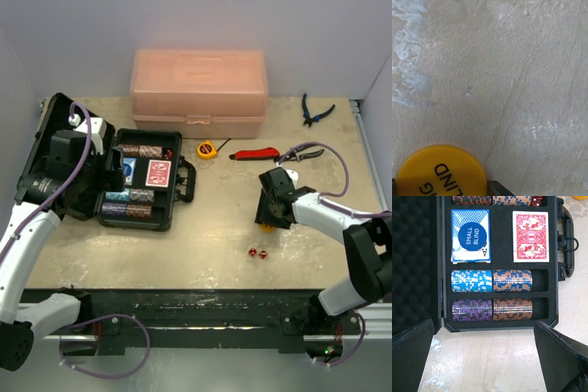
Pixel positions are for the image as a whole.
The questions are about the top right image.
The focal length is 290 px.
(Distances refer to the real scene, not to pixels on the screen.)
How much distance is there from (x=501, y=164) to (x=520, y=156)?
11 millimetres

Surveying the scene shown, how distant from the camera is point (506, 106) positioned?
0.472 ft

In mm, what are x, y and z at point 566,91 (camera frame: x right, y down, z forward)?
(36, -3, 145)

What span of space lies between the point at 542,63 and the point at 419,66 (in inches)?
2.28

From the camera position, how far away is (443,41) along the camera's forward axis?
0.438ft

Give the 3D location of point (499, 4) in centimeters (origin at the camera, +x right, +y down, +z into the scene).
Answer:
(0.4, -4.2, 13.3)

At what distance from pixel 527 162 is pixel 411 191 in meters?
0.062

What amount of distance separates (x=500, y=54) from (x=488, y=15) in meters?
0.019

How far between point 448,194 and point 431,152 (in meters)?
0.024

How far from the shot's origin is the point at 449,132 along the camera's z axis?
0.472 feet

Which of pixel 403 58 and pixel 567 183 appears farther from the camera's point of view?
pixel 567 183

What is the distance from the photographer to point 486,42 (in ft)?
0.446

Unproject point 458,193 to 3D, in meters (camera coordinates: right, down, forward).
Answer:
(-0.016, 0.049, 0.143)

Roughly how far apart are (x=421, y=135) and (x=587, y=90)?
0.084 m

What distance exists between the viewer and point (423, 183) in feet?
0.458

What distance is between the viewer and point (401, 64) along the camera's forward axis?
5.27 inches

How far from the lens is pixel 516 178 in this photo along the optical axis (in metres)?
0.154

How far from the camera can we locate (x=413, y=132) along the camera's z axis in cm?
14.2

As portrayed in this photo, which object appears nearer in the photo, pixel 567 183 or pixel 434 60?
pixel 434 60

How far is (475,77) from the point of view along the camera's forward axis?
13.9 centimetres
